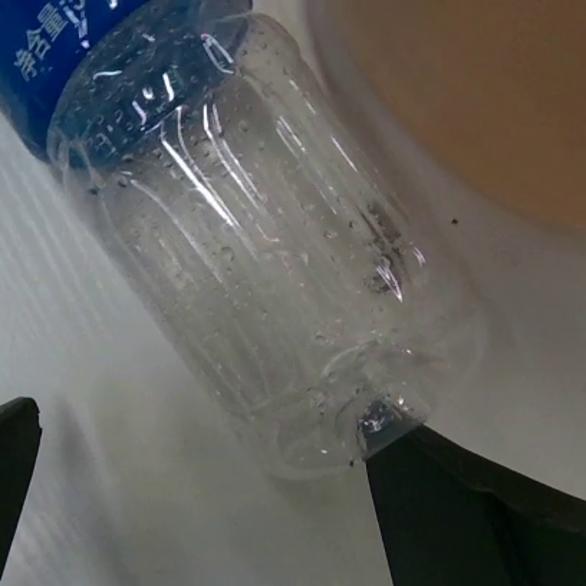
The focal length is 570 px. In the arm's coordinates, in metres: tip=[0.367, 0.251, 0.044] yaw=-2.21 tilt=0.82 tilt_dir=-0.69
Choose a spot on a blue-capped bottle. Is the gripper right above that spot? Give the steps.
Blue-capped bottle: pixel (303, 290)
Where the gripper would land: (197, 398)
Offset right in the picture: about 0.031 m
Offset up in the picture: about 0.032 m
Picture right, in the arm's axes = (cos(yaw), sin(yaw)) = (cos(-2.21), sin(-2.21)) = (-0.597, -0.803)
Picture up, in the arm's axes = (-sin(yaw), cos(yaw)) = (0.803, -0.597)
Move = offset right * picture right + offset up * picture up = 0.031 * (-0.597, -0.803) + 0.032 * (0.803, -0.597) = (0.007, -0.044) m
Target = tip + move = (0.367, 0.251) + (0.007, -0.044) = (0.374, 0.207) m
Distance to move = sqrt(0.007^2 + (-0.044)^2) = 0.045 m
Lined up (within 0.02 m)? 0.045 >= 0.02, so no
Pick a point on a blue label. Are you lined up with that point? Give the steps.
Blue label: pixel (26, 46)
Where the gripper would land: (197, 398)
Offset right in the picture: about -0.035 m
Offset up in the picture: about 0.080 m
Picture right, in the arm's axes = (cos(yaw), sin(yaw)) = (cos(-2.21), sin(-2.21)) = (-0.597, -0.803)
Picture up, in the arm's axes = (-sin(yaw), cos(yaw)) = (0.803, -0.597)
Move = offset right * picture right + offset up * picture up = -0.035 * (-0.597, -0.803) + 0.080 * (0.803, -0.597) = (0.085, -0.020) m
Target = tip + move = (0.367, 0.251) + (0.085, -0.020) = (0.452, 0.231) m
Distance to move = sqrt(0.085^2 + (-0.020)^2) = 0.087 m
Lined up (within 0.02 m)? 0.087 >= 0.02, so no
